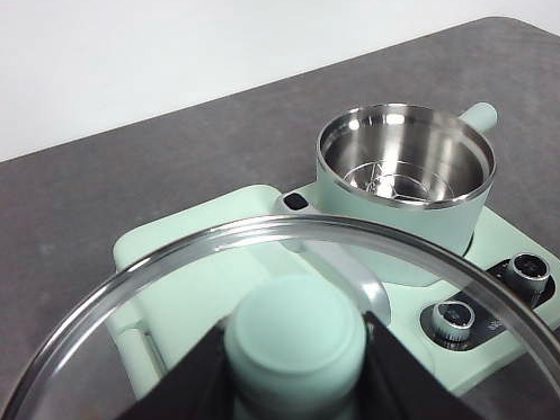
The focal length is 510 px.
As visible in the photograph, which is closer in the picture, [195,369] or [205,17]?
[195,369]

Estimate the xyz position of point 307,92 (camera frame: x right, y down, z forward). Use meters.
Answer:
(0.043, -0.188, 0.817)

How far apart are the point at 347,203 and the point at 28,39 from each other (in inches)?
17.94

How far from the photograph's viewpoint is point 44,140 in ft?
2.328

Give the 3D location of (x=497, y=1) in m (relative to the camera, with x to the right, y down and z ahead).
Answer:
(0.437, -0.420, 1.022)

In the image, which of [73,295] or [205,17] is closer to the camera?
[73,295]

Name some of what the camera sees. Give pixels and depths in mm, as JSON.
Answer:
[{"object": "lid", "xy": [299, 346], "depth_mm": 103}]

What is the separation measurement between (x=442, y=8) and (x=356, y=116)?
1.904ft

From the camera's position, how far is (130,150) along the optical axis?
0.715 metres

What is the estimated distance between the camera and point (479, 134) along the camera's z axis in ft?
1.553

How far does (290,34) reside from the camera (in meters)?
0.815

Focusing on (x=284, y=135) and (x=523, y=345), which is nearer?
(x=523, y=345)

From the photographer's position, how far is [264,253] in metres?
0.207

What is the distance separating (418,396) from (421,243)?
10.8cm

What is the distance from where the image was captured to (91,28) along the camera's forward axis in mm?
659

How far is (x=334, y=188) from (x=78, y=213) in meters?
0.338

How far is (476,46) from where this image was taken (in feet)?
3.050

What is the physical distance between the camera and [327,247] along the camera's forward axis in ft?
0.651
